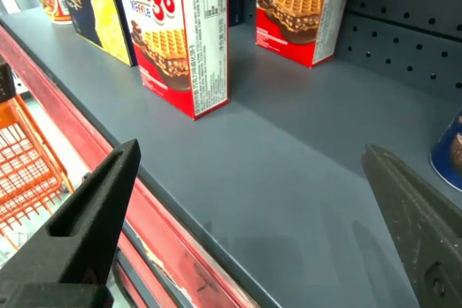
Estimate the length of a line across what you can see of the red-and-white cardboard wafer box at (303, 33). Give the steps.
Real span ≈ 11.3 cm
Endpoints: (257, 33), (337, 33)
Span in pixels = 337 - 257 = 80 px
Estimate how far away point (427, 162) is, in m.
0.252
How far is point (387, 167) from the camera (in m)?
0.103
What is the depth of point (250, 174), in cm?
24.9
